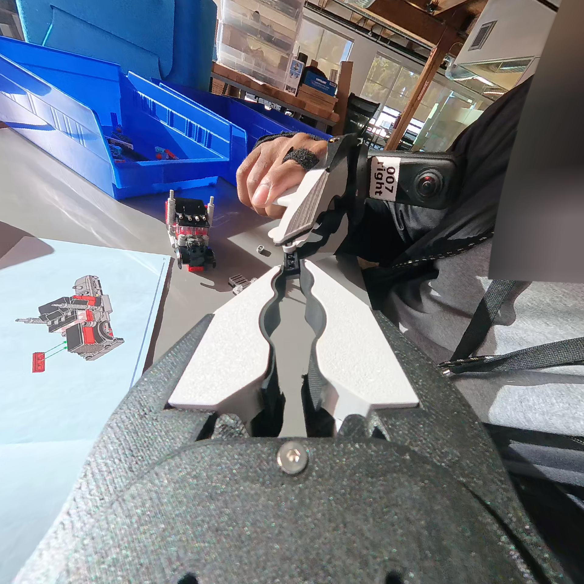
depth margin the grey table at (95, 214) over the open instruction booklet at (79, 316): 3.8 in.
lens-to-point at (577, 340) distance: 6.8 in.
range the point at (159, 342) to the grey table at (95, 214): 8.0 in.
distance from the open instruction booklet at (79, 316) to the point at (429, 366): 9.5 in.
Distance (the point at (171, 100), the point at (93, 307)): 16.8 in.
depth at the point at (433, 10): 191.2 in.
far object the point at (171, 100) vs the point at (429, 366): The point at (171, 100).
